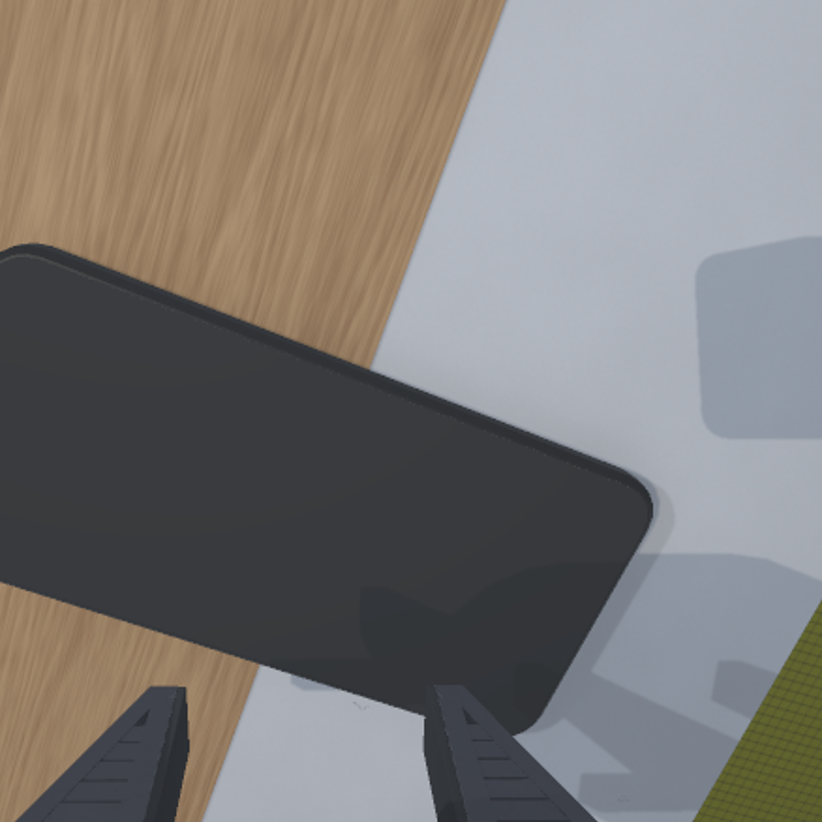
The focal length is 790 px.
(1) The phone at (265, 494): still ahead of the fingertips after they advance 1 inch in the direction they face?
Solution: yes
(2) In the wrist camera image, what side-to-side and up-down translation aligns the tool tip with point (342, 220)? Report lengths in inches. Answer in a sentence.
Solution: You point straight at point (342, 220) after moving 0 inches right and 3 inches up.
(3) Say how far the tool tip is from point (650, 595). Report lengths in inches. Answer in a sentence.
Solution: From the fingertips, the distance to point (650, 595) comes to 4 inches.
(4) gripper pushed 6 inches where it points... still short of point (244, 494)?
Solution: no
(5) What is the depth gap between the gripper fingertips and point (342, 220), along the approach direction only? Report lengths in inches. Answer in a sentence.
Solution: Along the gripper's pointing direction, point (342, 220) lies ahead of the fingertips by 3 inches.
(6) You're trying to reach point (244, 494). Move left or right? Answer in a sentence.
Solution: To center on point (244, 494), the arm must translate left.
